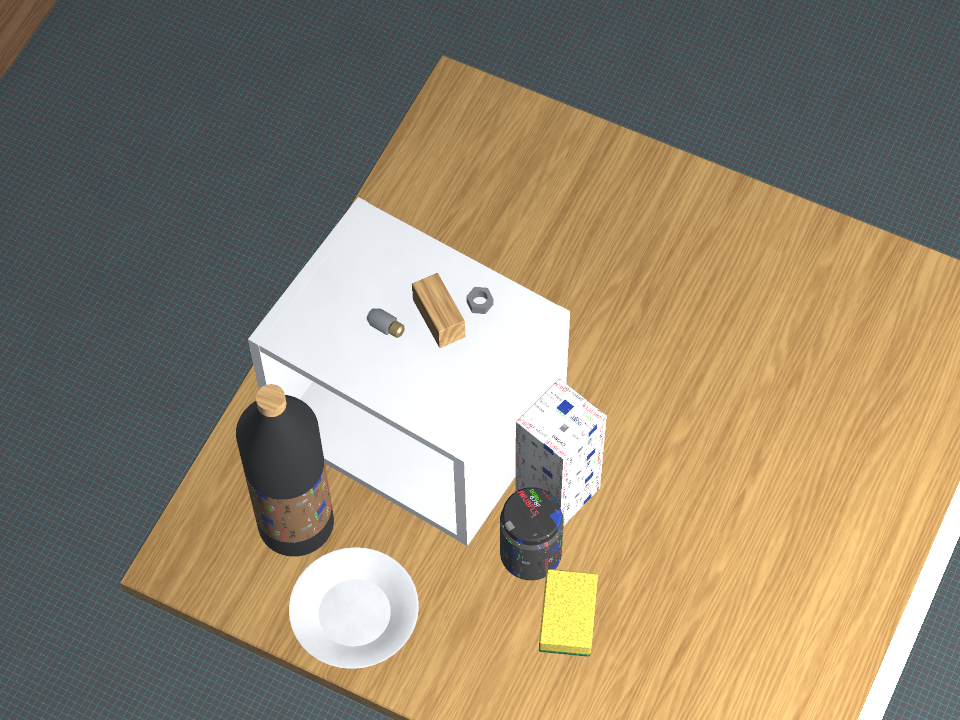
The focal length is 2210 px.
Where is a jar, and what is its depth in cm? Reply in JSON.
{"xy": [531, 533], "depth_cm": 240.8}
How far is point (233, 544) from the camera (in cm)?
252.7
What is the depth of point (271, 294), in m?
3.388
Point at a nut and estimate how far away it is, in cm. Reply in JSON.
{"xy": [476, 294], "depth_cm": 241.7}
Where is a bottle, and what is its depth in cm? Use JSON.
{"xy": [285, 472], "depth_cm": 232.5}
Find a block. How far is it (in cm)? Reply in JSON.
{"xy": [438, 310], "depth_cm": 237.3}
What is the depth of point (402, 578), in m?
2.487
